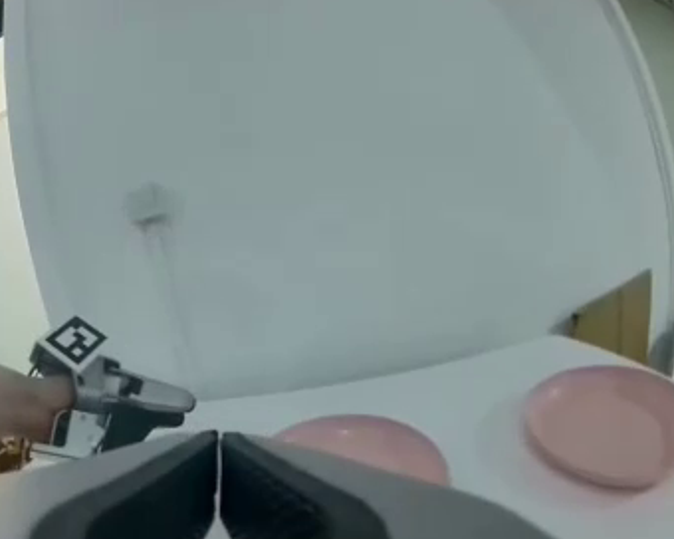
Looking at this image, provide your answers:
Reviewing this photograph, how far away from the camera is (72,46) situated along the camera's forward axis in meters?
0.499

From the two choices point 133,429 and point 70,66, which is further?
point 70,66

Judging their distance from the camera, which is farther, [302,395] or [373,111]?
[373,111]

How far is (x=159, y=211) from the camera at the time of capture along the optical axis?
598 mm

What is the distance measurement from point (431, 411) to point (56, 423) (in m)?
0.555

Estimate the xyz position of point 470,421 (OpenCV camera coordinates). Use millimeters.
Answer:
(230, 237, 474)

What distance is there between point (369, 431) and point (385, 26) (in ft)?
3.015

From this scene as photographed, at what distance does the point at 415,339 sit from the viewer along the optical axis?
777 mm

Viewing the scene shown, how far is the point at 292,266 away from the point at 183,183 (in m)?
0.325

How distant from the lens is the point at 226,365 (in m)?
0.677

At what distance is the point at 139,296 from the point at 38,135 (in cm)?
54.6

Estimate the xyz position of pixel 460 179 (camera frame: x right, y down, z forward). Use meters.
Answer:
(0.320, -0.223, 0.779)

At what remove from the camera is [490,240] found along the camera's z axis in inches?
31.93

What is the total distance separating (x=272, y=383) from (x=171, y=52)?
0.883 metres

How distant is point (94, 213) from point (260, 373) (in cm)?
59.0

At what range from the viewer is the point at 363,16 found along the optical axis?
0.696 metres

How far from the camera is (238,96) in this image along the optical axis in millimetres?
635

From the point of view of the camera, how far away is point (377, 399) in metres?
0.573

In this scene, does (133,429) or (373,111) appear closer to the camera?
(133,429)

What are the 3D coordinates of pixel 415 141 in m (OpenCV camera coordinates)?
(0.202, -0.308, 0.744)

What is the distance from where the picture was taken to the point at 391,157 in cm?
73.1
